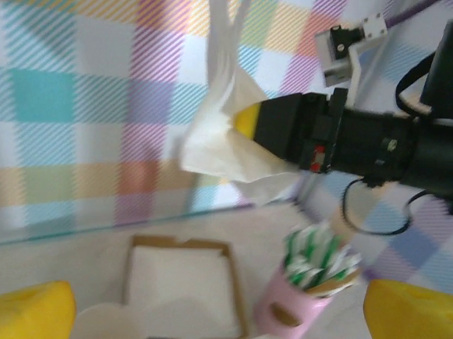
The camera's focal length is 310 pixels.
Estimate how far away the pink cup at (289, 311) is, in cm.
52.0
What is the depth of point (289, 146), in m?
0.266
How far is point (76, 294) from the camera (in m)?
0.549
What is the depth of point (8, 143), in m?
0.502
